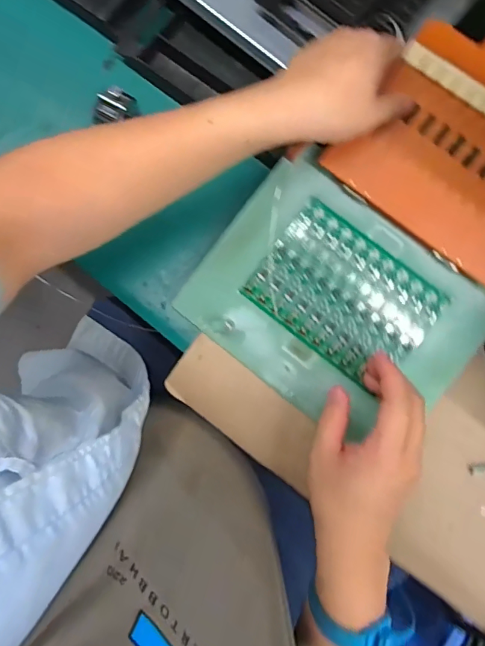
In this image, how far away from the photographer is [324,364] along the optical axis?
17.51 inches

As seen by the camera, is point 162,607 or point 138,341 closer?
point 162,607

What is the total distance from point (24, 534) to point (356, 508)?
248mm

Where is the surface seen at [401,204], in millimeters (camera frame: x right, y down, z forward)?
(151, -117, 414)

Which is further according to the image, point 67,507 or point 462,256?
point 462,256

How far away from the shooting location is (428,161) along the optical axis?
0.402m

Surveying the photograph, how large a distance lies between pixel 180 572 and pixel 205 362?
0.619 ft

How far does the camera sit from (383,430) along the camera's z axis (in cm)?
36.1

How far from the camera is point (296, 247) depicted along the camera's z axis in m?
0.435

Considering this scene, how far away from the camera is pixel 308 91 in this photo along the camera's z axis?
0.320 metres

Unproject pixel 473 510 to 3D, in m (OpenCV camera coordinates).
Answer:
(0.221, 0.173, 0.467)

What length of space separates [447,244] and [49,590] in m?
0.393

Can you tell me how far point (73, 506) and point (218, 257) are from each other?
10.53 inches

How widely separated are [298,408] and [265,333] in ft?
0.255

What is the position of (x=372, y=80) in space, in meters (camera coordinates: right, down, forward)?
(0.102, -0.194, 0.327)

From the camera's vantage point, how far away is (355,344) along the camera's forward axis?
0.442 m

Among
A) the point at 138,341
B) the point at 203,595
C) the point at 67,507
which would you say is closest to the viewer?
the point at 67,507

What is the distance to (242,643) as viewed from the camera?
0.304 meters

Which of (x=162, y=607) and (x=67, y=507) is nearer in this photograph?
(x=67, y=507)

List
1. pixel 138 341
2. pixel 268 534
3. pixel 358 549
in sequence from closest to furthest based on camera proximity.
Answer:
pixel 358 549
pixel 268 534
pixel 138 341

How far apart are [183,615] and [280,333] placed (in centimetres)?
24.1

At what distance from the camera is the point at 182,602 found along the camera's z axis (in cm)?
28.2

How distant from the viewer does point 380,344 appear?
441mm
